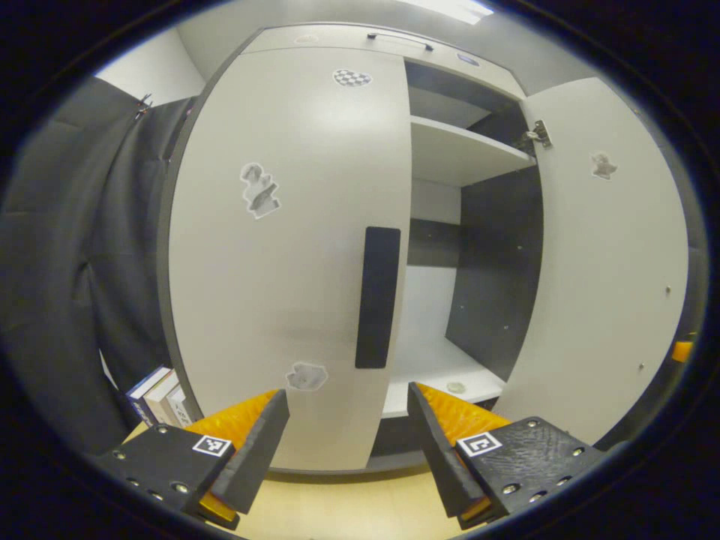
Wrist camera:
(1) How far does the camera sit from the black vertical handle at [378, 297]?
[1] 22.7 cm
[2] 34.1 cm
[3] 51.3 cm
Solution: [1] 22.7 cm
(2) Give me the range from the camera to point [204, 270].
[1] 22.8 cm
[2] 10.4 cm
Solution: [1] 22.8 cm
(3) Give me the range from the camera to point [411, 281].
[1] 62.9 cm
[2] 104.9 cm
Solution: [1] 62.9 cm
(4) What's the camera-distance offset of point [505, 242] beyond point [207, 231]?
[1] 21.5 cm
[2] 42.8 cm
[3] 85.1 cm
[4] 169.2 cm
Solution: [1] 21.5 cm
